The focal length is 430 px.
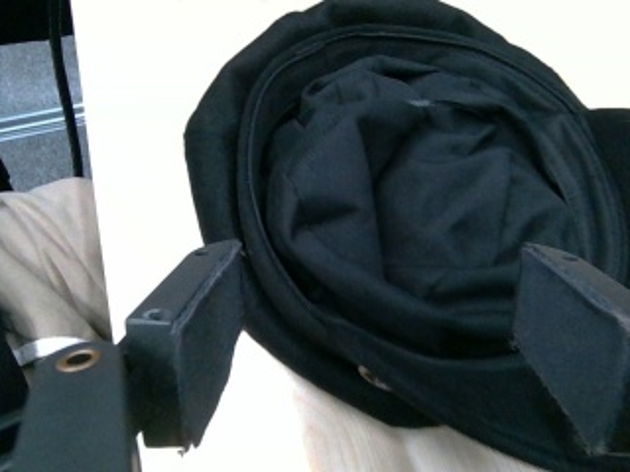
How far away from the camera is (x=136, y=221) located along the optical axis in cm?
23.6

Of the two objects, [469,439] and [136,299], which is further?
[136,299]

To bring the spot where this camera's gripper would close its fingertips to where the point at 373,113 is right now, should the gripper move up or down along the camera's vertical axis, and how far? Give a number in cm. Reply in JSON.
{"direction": "up", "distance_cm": 6.8}

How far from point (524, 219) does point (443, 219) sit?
0.039m

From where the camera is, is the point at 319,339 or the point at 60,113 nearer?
the point at 319,339

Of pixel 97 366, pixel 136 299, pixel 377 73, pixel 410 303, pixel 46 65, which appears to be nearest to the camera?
pixel 97 366

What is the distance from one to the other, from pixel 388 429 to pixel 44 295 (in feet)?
0.841

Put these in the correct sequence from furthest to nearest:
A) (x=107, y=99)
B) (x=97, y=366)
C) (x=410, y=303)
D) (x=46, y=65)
(x=46, y=65) > (x=107, y=99) > (x=410, y=303) > (x=97, y=366)

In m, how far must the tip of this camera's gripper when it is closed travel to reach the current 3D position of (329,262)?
0.072

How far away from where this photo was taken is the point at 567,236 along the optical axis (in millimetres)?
201

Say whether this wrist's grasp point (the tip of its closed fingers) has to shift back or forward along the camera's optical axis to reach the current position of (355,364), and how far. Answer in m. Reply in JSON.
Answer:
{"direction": "forward", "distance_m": 0.067}

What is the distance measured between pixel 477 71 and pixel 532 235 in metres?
0.103

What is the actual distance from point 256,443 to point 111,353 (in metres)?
0.131

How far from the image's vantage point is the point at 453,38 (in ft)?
0.817

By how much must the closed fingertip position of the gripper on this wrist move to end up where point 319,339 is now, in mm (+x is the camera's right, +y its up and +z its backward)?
(-12, -37, -67)

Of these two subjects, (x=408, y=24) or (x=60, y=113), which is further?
(x=60, y=113)

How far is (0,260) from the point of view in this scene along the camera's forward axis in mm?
313

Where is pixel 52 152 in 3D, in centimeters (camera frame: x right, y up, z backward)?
(-64.8, 20.7, -108.5)

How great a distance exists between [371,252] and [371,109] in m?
0.073

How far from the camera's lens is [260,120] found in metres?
0.217

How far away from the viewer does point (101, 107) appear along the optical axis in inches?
11.02

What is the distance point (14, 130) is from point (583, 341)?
1.350 meters

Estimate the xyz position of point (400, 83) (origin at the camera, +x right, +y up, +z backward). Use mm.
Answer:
(48, 84, -234)

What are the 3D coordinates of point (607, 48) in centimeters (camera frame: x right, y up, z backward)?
(22.5, 14.5, -31.5)

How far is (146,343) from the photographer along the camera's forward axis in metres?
0.069

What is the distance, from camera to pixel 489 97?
0.744 ft

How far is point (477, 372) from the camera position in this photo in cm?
16.8
